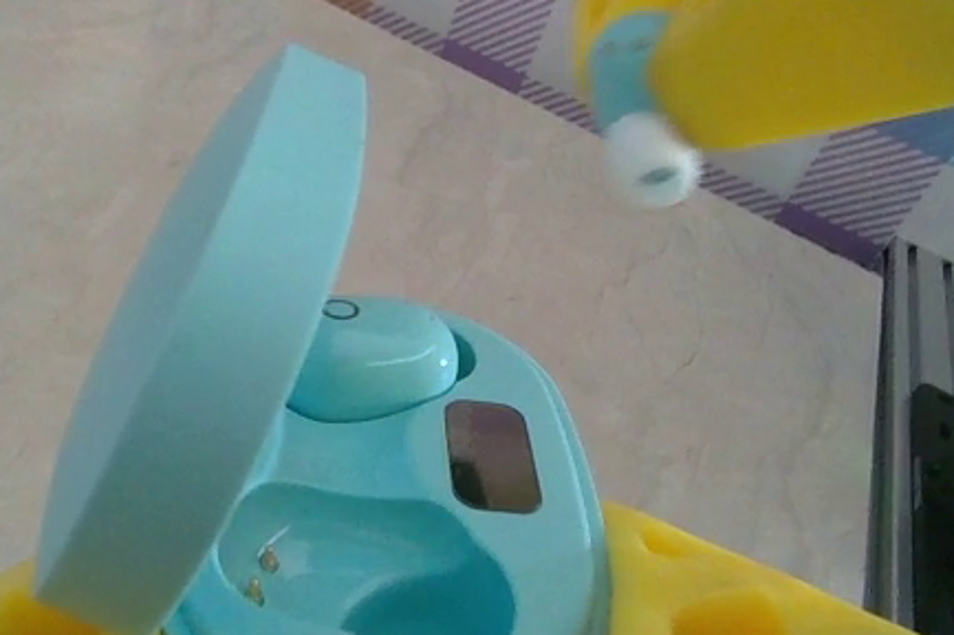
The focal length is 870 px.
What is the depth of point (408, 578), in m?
0.072
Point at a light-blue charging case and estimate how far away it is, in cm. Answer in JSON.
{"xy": [331, 490], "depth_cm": 7.6}
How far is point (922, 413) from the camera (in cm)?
53.6
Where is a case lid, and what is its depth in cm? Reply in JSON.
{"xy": [194, 369], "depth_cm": 5.1}
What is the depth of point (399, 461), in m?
0.079
